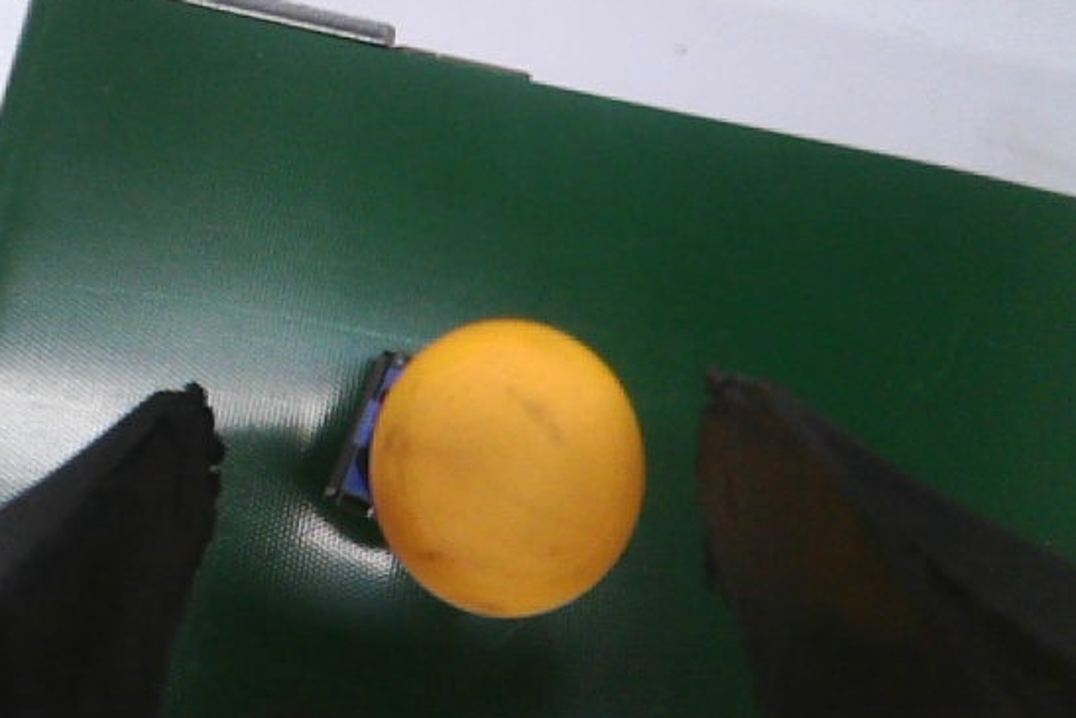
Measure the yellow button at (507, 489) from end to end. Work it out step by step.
Actual size ≈ 4.2 cm
Edge pixels: (507, 319), (507, 616)
Size in the image = 616 - 319 = 297 px
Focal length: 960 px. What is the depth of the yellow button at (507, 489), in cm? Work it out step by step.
Depth = focal length · actual size / size in the image = 960 · 4.2 / 297 = 13.6 cm
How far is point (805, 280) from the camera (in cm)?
22.5
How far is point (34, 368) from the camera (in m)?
0.190
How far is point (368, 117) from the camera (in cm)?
21.4
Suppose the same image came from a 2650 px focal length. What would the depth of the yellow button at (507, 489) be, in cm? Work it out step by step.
Depth = focal length · actual size / size in the image = 2650 · 4.2 / 297 = 37.5 cm
